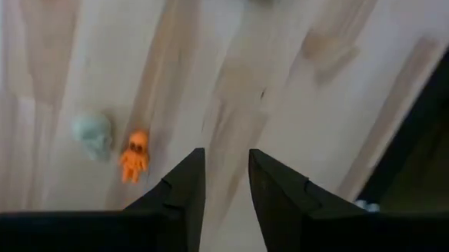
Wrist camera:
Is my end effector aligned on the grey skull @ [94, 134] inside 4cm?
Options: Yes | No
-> No
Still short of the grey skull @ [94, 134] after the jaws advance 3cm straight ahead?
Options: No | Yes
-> Yes
